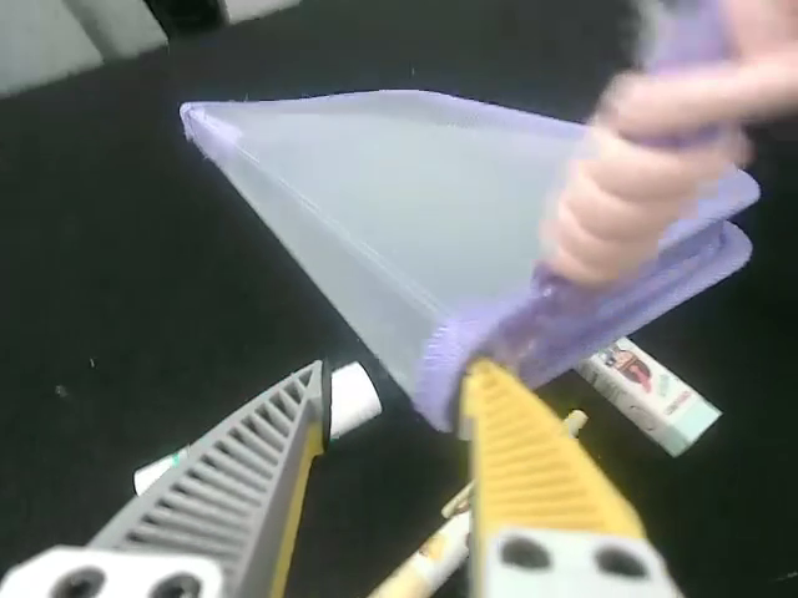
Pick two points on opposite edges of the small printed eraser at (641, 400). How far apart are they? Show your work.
Physical size ~ 2.3 cm
Edge pixels: (627, 417), (667, 370)
Size in the image = sqrt((667 - 627)**2 + (417 - 370)**2) = 62 px
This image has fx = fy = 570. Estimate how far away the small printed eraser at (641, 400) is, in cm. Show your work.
Depth = focal length * physical size / size in the image = 570 * 2.3 / 62 = 21.1 cm
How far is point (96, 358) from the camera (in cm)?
24.6
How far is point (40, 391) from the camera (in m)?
0.24
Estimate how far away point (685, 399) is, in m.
0.20
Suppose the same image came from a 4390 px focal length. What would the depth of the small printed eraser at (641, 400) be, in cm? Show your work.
Depth = focal length * physical size / size in the image = 4390 * 2.3 / 62 = 162.9 cm
